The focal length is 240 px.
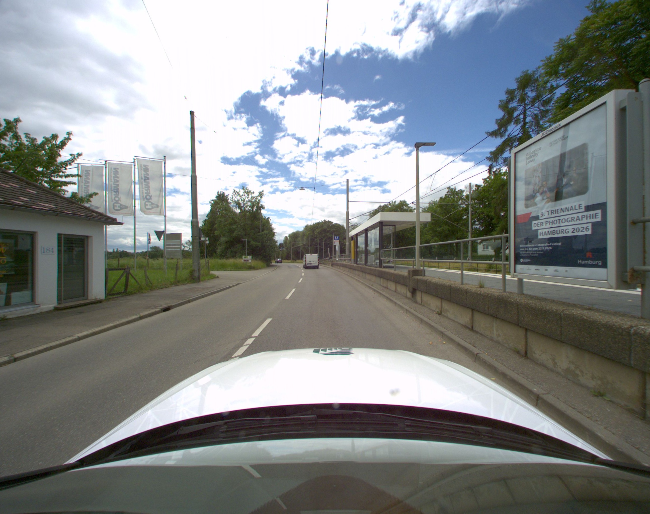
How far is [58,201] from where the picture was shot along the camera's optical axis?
733 centimetres

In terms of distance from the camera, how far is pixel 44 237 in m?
6.55

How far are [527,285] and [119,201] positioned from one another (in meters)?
19.1

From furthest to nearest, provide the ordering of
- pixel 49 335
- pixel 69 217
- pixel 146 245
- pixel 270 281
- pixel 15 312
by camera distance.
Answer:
1. pixel 146 245
2. pixel 270 281
3. pixel 69 217
4. pixel 15 312
5. pixel 49 335

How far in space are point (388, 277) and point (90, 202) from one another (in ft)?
49.8

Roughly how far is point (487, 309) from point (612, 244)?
1.78 m

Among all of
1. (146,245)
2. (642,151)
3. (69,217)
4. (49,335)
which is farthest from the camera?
(146,245)

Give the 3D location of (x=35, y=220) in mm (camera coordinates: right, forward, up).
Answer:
(-7669, 6337, 901)

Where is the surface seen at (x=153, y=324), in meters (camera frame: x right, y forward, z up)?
(-4.43, 6.10, -1.70)

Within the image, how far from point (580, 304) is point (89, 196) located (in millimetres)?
17727

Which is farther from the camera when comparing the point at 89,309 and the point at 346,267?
the point at 346,267

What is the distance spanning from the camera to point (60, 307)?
22.4 feet

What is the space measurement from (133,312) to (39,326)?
1.73 meters

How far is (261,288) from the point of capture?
12.4 meters

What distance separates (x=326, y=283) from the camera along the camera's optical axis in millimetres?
14509

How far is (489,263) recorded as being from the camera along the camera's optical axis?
416cm

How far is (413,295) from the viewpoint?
7.49 m

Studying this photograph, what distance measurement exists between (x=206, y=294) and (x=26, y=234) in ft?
17.1

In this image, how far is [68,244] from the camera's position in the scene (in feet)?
24.4

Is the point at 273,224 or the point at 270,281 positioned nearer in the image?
the point at 270,281

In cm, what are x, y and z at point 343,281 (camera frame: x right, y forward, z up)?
(90, 1525, -159)

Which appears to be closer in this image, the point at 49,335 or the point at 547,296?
the point at 547,296

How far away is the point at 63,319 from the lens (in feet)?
19.5
